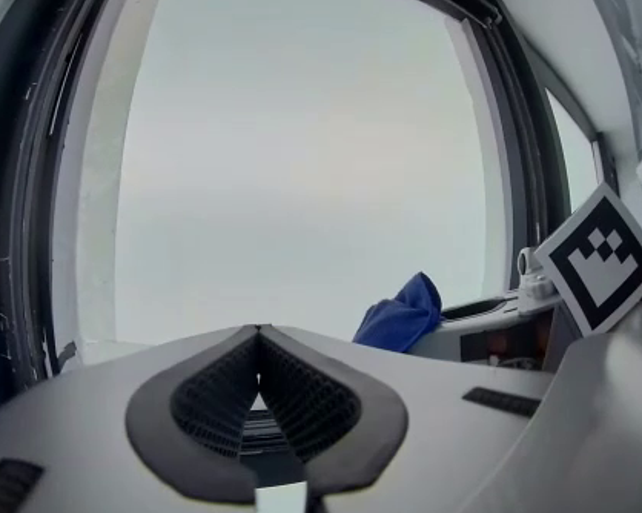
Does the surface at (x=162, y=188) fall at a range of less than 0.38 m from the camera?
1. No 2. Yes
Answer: 2
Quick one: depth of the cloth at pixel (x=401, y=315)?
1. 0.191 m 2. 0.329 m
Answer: 1
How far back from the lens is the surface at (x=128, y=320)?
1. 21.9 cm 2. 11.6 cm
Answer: 1
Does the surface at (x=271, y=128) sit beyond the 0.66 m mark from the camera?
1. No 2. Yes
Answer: 1
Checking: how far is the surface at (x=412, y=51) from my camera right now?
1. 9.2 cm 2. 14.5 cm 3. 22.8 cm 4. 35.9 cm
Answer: 4
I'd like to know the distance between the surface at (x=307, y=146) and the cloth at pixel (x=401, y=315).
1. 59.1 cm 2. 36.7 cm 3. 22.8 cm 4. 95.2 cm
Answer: 3
